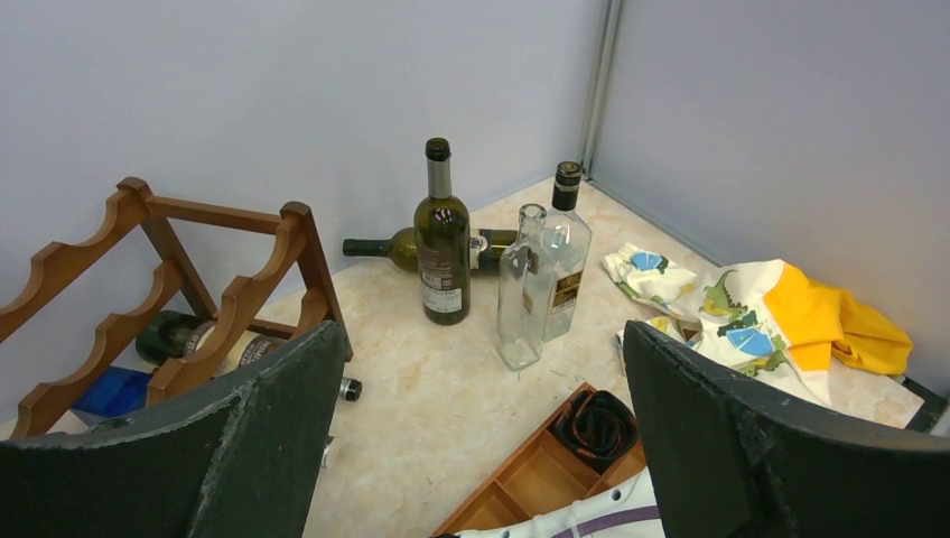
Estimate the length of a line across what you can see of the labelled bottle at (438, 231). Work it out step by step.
Actual size ≈ 6.9 cm
Opposite edges: (416, 232), (469, 230)
Size in the image = √((469 − 416)² + (232 − 230)²) = 53 px
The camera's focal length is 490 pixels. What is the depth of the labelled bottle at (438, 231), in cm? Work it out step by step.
Distance from the camera = focal length × actual size / size in the image = 490 × 6.9 / 53 = 63.8 cm
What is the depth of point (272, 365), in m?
0.104
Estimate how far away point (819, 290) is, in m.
0.700
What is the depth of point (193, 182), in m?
0.618
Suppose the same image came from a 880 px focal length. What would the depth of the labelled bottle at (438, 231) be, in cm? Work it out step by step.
Distance from the camera = focal length × actual size / size in the image = 880 × 6.9 / 53 = 114.6 cm
